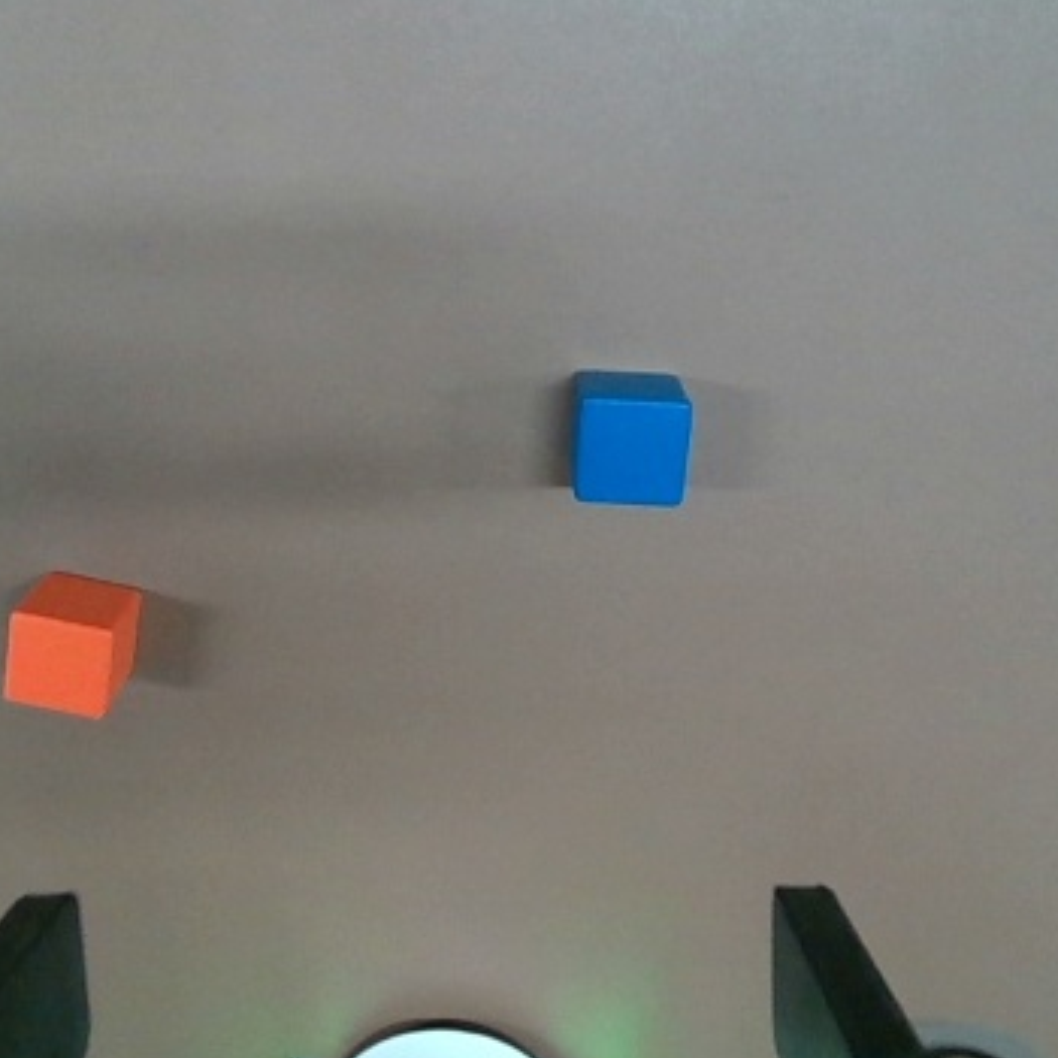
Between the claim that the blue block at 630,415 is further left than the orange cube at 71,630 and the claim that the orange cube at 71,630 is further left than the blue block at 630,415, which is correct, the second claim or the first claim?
the second claim
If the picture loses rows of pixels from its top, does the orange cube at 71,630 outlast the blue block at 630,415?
yes
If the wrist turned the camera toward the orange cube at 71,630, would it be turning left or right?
left
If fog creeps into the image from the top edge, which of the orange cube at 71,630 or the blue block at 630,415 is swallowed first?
the blue block
